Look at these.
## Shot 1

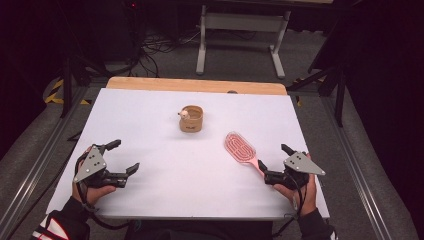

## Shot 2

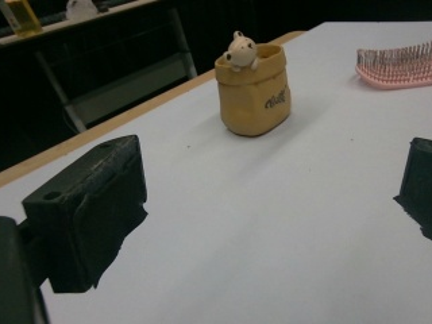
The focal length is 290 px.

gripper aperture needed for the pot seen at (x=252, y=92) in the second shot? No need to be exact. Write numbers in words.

Seven centimetres.

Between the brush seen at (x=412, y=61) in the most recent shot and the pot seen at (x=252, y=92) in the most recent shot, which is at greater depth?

The brush.

